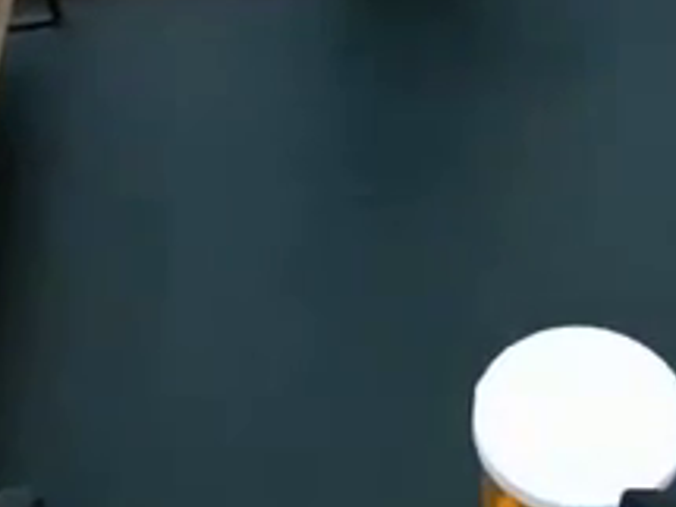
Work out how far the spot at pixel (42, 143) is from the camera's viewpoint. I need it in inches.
15.4 inches
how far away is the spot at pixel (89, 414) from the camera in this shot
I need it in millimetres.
311 millimetres
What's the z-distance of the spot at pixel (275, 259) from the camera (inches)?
13.5 inches
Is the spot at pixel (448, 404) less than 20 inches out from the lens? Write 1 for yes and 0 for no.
1
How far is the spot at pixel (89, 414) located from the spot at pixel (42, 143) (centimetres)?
12.7 centimetres
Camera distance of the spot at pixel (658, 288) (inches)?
12.6 inches
